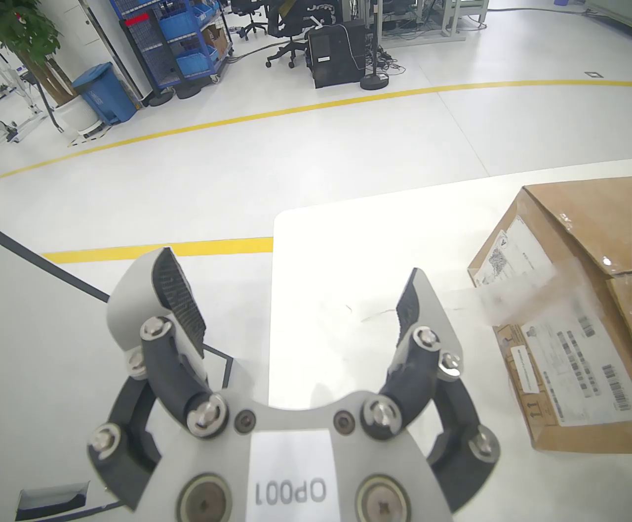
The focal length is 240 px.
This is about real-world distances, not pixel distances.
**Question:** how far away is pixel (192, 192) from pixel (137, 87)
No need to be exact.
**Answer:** About 7 ft.

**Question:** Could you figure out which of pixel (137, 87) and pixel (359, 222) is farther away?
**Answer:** Pixel (137, 87).

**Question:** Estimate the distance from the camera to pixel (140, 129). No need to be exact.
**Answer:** About 8 ft.

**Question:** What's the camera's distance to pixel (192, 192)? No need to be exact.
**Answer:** About 5 ft.

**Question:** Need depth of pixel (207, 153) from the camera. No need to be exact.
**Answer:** About 6 ft.

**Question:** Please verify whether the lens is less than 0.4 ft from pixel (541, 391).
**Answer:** No.

